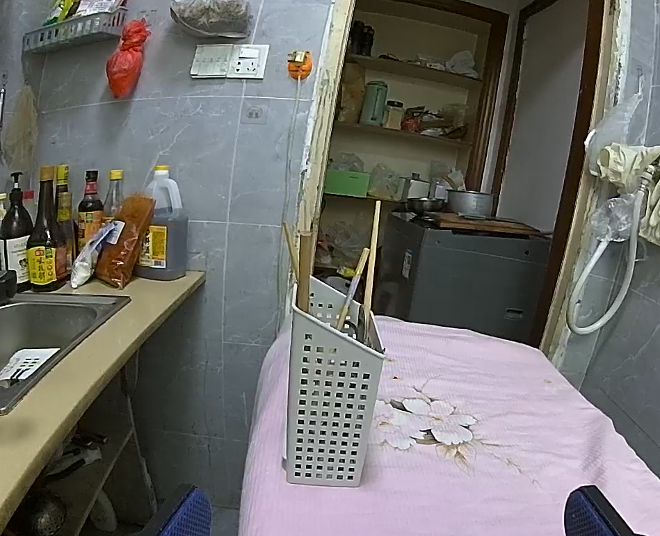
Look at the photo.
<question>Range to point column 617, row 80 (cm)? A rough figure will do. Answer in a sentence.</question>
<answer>In this image, the depth of point column 617, row 80 is roughly 89 cm.</answer>
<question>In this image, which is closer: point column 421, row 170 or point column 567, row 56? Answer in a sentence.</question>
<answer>Depth-wise, of point column 421, row 170 and point column 567, row 56, the nearer is point column 567, row 56.</answer>
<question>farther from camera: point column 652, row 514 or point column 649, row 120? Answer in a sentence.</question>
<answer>Out of point column 652, row 514 and point column 649, row 120, the one further from the camera is point column 649, row 120.</answer>
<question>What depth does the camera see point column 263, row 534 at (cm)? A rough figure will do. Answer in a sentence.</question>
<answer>From the look of it, point column 263, row 534 is 29 cm from the camera.</answer>
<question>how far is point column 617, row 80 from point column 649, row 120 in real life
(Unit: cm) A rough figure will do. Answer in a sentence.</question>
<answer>Point column 649, row 120 and point column 617, row 80 sit about 14 cm from each other.</answer>
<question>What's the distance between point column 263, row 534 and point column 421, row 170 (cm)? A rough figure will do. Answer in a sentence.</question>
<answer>The actual distance between point column 263, row 534 and point column 421, row 170 is close to 219 cm.</answer>
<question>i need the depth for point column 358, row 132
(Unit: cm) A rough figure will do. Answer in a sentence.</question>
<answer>From the viewpoint of this photo, point column 358, row 132 is 223 cm away.</answer>
